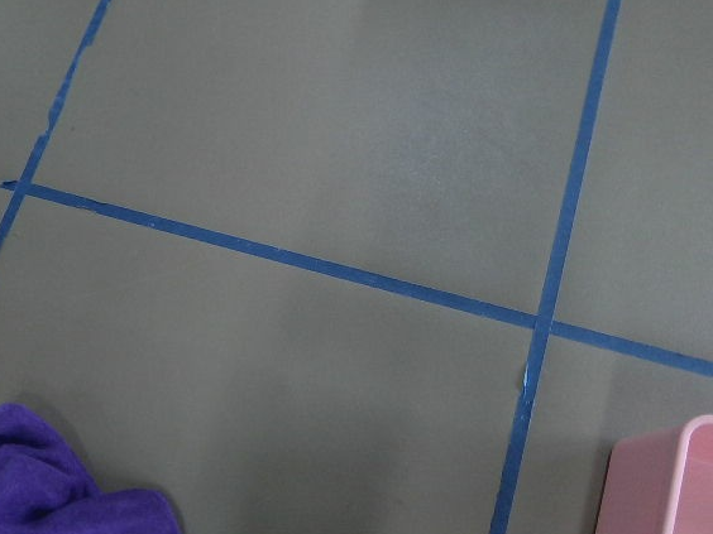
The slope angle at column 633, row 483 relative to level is 85 degrees.
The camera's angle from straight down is 16 degrees.
